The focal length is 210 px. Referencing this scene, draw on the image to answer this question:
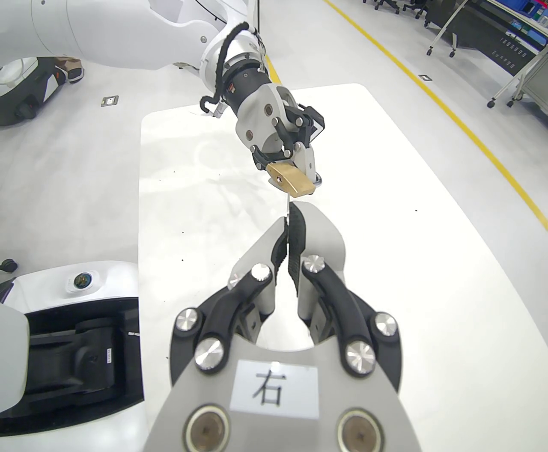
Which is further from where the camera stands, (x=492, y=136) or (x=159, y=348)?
(x=492, y=136)

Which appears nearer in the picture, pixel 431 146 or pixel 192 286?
pixel 192 286

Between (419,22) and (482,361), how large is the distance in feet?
16.840

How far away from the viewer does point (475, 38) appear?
2.131m

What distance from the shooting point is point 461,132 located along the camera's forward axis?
1785 millimetres

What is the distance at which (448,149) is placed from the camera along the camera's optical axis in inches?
65.34

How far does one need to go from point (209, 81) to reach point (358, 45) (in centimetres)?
322.7

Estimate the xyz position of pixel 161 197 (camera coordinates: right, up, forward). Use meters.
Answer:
(-0.227, 0.035, 0.385)

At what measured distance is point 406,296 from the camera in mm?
313

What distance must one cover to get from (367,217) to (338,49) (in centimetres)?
294.1

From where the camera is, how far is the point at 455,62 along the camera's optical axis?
2562 mm

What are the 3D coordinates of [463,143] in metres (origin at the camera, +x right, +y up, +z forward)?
(1.600, 0.628, 1.712)

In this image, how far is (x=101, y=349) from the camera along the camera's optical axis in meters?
0.623

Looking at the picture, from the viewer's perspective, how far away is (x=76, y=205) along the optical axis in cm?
129.0

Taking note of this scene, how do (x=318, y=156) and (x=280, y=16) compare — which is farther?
(x=280, y=16)

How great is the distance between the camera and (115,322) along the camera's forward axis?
666 millimetres

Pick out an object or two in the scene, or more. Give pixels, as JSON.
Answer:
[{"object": "key", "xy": [288, 209]}]

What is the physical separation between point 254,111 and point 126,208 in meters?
1.457
